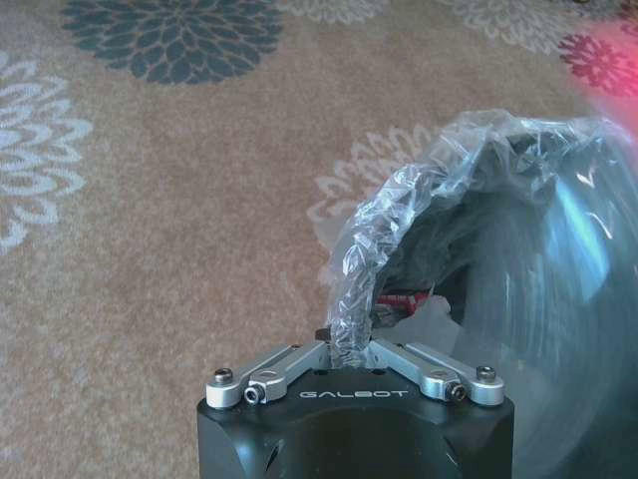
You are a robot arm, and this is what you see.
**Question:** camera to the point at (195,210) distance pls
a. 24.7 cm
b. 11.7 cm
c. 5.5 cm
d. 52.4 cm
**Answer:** d.

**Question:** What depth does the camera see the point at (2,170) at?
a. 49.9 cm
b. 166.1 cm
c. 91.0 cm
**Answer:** a.

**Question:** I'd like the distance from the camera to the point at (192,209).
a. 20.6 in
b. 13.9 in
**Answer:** a.

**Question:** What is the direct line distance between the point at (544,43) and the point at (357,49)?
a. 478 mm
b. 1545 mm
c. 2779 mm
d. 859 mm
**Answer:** a.

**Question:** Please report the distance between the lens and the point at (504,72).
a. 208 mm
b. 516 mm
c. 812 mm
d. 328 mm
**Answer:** c.

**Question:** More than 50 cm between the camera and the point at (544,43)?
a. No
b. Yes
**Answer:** b.

